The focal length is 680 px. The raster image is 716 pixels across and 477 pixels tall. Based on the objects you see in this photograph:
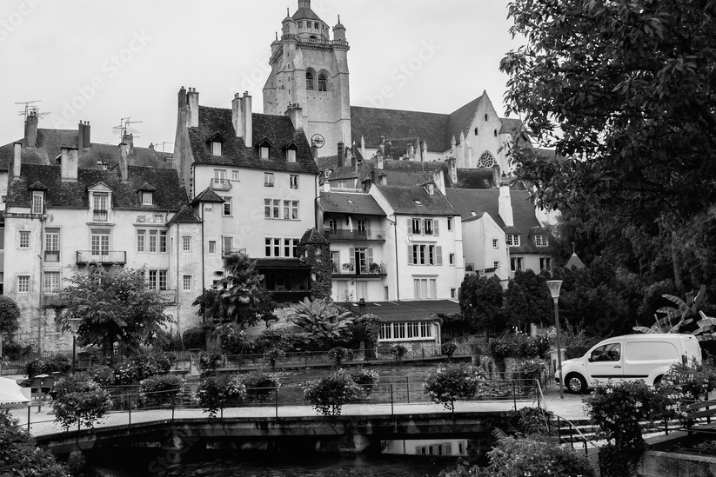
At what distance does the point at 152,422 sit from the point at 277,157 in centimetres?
3517

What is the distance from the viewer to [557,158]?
11818 mm

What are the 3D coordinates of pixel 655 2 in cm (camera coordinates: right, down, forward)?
(383, -305, 893)

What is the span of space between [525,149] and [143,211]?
3987cm

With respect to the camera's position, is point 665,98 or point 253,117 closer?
point 665,98

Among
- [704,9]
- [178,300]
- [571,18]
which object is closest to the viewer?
[704,9]

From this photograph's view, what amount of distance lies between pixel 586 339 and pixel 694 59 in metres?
35.8

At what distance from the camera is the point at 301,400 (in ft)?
77.9

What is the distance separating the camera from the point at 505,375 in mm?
27043

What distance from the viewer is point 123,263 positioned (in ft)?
150

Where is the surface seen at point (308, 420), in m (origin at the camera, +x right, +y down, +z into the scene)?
(-1.48, 5.39, 20.31)

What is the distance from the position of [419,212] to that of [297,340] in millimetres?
19044

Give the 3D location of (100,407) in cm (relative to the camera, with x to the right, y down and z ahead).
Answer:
(-719, 474, 1888)

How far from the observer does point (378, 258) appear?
180 feet

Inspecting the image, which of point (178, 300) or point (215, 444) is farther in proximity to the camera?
point (178, 300)

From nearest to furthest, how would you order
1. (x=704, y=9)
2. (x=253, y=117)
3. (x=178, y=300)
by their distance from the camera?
(x=704, y=9) < (x=178, y=300) < (x=253, y=117)

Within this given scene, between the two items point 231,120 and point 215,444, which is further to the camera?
point 231,120

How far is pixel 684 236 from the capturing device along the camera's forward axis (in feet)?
134

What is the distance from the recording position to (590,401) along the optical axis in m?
12.2

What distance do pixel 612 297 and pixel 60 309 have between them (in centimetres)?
3636

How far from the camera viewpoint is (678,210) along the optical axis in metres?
10.8

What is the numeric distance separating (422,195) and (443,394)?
1561 inches

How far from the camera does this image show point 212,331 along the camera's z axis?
142 ft
